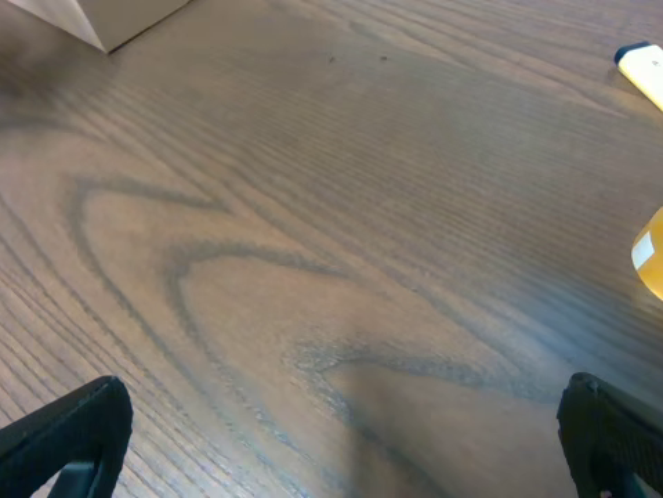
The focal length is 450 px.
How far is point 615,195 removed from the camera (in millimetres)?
236

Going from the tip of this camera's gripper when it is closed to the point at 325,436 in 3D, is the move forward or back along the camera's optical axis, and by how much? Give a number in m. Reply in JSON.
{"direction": "forward", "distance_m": 0.091}

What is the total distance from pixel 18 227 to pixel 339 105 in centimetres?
21.2

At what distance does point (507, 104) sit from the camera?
28.2cm

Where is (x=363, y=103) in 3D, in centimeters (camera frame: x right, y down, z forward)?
(2.2, -9.7, 29.6)

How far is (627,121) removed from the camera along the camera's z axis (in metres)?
0.264

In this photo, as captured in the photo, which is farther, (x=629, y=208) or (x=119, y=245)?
(x=119, y=245)

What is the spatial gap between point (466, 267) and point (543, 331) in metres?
0.046

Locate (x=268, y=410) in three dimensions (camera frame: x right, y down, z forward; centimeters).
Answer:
(-2.7, 7.0, 19.5)

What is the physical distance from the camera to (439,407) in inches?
7.37

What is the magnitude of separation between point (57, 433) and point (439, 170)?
0.226 meters

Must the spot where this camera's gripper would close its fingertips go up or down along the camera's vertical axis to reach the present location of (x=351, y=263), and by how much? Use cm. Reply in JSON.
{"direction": "up", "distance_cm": 2.7}

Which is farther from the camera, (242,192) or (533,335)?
(242,192)

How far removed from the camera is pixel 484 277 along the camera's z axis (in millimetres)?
218

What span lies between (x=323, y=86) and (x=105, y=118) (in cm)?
15.6

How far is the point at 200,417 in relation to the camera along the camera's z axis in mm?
196

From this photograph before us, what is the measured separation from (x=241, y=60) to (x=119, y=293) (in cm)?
20.0

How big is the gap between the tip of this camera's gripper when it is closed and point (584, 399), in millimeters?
49

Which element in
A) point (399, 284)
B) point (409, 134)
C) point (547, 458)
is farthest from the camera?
point (409, 134)

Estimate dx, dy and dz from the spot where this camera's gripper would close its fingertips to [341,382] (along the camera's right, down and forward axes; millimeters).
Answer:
(3, 24, 103)

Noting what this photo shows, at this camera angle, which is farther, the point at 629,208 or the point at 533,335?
the point at 629,208

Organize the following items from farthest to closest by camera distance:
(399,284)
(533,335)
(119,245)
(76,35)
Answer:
(76,35)
(119,245)
(399,284)
(533,335)

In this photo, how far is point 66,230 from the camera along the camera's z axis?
26.4cm

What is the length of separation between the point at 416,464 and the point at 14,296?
22.3 centimetres

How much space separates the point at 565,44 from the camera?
30.8 centimetres

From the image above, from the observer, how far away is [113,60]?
35.8 cm

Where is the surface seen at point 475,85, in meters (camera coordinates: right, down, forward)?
(0.096, -0.109, 0.295)
